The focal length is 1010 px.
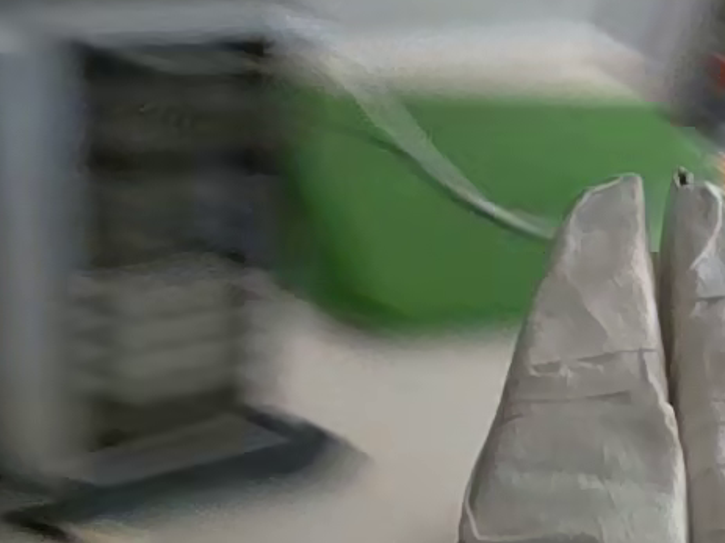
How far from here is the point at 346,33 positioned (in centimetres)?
93.2

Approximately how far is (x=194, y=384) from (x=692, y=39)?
86.9cm

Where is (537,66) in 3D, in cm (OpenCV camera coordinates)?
(17.1, -20.0, 97.3)

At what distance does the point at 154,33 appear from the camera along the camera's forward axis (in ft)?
1.30

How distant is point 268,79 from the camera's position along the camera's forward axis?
43.0 centimetres

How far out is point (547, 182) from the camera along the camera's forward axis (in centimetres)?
82.0

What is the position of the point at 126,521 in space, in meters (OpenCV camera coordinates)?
(-0.119, 0.130, 0.557)

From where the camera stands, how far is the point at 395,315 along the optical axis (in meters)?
0.68

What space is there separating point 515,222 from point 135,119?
40.9 centimetres

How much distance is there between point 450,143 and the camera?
0.84 metres

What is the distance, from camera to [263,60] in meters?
0.42

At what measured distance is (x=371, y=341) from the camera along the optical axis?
2.267ft

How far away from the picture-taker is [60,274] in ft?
1.41

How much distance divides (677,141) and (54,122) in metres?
0.65

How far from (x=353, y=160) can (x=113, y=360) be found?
361 millimetres

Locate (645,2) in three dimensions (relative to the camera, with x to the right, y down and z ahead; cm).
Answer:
(31.5, -30.1, 109.3)
